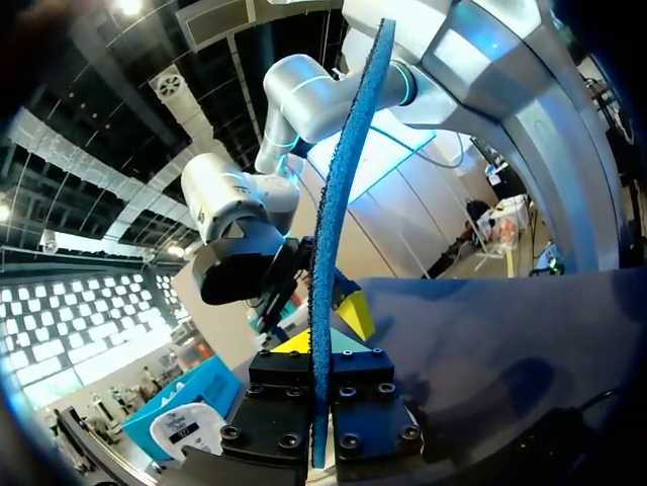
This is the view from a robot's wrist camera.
Depth-wise, which is further back, the surface at x=491, y=210 or the insole seen at x=338, y=204?
The surface at x=491, y=210

what is distance of the surface at x=421, y=238 to the camera
2.25 metres

How much extra distance from the camera does the surface at x=413, y=171 have compared with the surface at x=388, y=158?
0.57 metres

Range to the surface at x=402, y=280?
0.59 metres

